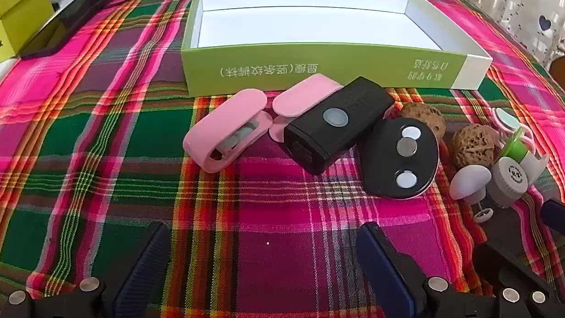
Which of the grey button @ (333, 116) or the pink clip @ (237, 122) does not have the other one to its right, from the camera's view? the grey button
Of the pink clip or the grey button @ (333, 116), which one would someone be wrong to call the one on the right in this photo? the pink clip
